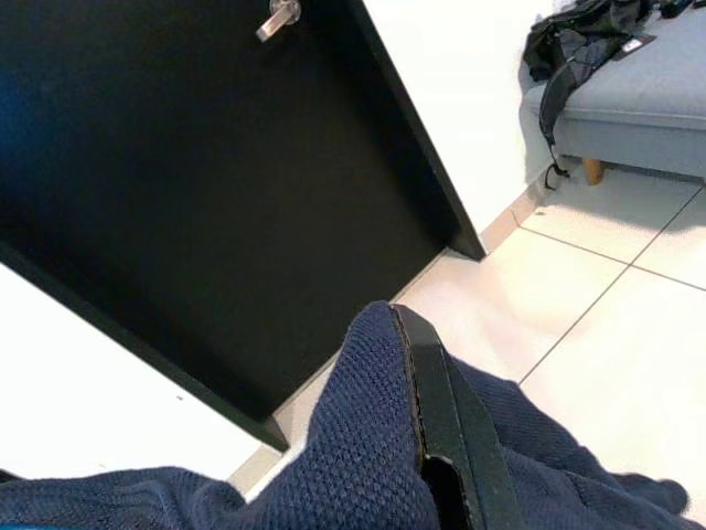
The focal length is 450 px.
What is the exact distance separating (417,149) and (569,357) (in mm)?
594

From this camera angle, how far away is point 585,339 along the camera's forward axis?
99.7 cm

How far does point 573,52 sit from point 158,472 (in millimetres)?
1190

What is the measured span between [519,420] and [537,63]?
119.9 centimetres

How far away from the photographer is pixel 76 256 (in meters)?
0.885

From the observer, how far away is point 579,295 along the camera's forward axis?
3.525 feet

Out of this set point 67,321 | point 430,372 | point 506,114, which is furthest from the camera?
point 506,114

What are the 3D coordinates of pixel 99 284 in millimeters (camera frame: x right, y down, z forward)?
(-519, 56, 913)

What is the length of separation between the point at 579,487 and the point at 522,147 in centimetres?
127.5

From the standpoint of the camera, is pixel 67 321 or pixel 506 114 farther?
pixel 506 114

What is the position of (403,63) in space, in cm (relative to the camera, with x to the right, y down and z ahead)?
(11.2, -43.5, 100.6)

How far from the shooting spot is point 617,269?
1.067 m

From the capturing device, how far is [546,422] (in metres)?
0.129

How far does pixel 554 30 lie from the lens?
105.4 cm

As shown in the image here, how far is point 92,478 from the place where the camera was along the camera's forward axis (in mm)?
118

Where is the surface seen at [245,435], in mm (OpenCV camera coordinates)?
(-273, 451, 1128)

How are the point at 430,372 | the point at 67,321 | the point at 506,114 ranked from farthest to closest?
the point at 506,114 > the point at 67,321 > the point at 430,372

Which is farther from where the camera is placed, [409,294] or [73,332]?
[409,294]

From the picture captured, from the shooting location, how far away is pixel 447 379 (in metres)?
0.081

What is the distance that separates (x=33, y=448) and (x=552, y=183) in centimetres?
144.4

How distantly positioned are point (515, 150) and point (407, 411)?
4.247 feet

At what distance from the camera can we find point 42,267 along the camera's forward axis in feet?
2.727

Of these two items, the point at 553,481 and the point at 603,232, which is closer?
the point at 553,481
